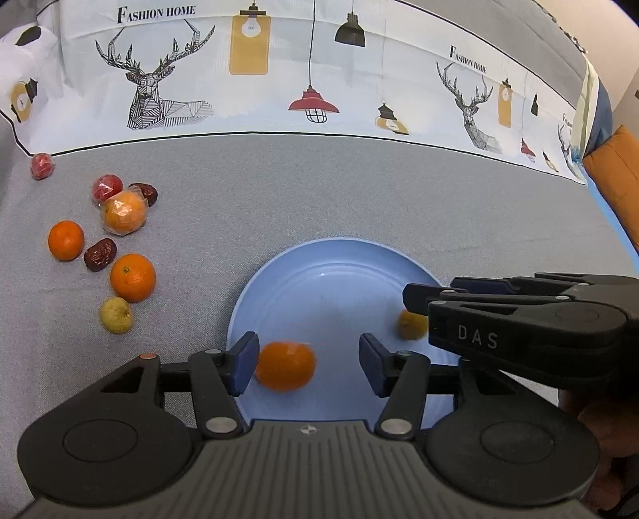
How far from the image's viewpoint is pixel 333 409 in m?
0.198

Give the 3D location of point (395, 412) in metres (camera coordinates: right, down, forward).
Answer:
(0.021, 0.036, 0.065)

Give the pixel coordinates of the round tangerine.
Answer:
[284, 365]

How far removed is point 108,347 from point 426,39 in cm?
67.7

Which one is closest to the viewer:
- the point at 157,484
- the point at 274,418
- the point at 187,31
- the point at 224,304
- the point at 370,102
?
the point at 157,484

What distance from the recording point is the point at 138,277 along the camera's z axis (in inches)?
7.71

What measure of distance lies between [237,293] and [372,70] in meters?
0.449

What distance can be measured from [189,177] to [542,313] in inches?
12.69

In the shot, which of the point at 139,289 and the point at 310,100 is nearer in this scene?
the point at 139,289

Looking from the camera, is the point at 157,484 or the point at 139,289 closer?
the point at 157,484

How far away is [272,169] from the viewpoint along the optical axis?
328 mm

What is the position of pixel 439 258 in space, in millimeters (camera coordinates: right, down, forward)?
(144, -9, 311)

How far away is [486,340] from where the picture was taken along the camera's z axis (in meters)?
0.097

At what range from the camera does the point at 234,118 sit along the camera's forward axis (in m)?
0.368

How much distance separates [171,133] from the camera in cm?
32.8

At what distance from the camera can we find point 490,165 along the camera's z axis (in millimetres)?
491

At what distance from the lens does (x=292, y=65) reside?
0.393 metres

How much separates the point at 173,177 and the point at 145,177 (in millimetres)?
34

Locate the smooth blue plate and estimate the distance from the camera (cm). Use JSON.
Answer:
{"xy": [332, 276], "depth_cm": 25.7}
